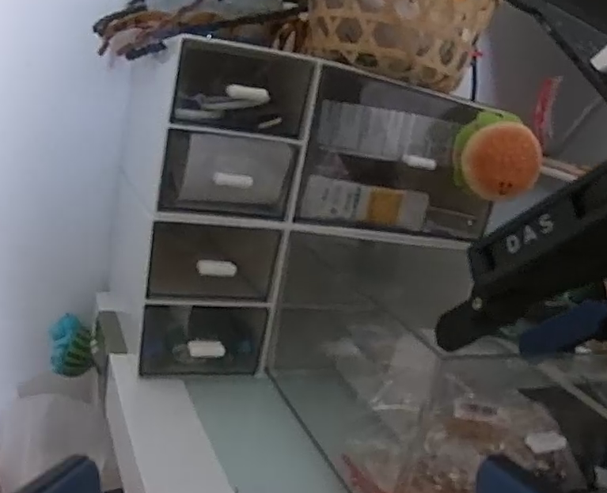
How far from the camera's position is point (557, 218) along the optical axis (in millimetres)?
188

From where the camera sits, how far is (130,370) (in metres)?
0.318

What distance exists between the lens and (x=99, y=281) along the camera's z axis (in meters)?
0.442

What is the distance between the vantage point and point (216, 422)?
287 mm

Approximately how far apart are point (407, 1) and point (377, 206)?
122 mm

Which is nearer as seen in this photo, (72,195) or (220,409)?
(220,409)

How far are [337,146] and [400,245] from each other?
7.7 cm

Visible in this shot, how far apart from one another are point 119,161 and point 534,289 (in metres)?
0.314

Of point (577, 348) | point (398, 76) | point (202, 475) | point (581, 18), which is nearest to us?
point (202, 475)

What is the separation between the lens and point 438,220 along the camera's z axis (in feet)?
1.205

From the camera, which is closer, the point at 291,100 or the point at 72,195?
the point at 291,100

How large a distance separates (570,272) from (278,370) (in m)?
0.201

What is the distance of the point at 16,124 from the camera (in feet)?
1.266

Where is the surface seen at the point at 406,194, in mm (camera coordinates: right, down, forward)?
(62, -32, 352)

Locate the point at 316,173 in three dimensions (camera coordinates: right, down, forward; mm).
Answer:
(8, -41, 326)

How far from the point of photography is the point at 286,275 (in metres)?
0.334

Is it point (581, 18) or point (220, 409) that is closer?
point (220, 409)

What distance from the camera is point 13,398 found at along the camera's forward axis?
435 mm

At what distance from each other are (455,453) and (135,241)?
0.210m

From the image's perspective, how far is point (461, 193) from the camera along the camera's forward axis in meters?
0.366

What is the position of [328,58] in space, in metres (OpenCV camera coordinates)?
(0.015, -0.107, 0.321)

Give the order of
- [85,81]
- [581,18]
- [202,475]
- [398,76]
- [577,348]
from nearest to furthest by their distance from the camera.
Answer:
1. [202,475]
2. [577,348]
3. [398,76]
4. [85,81]
5. [581,18]

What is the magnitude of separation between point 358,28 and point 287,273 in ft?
0.470
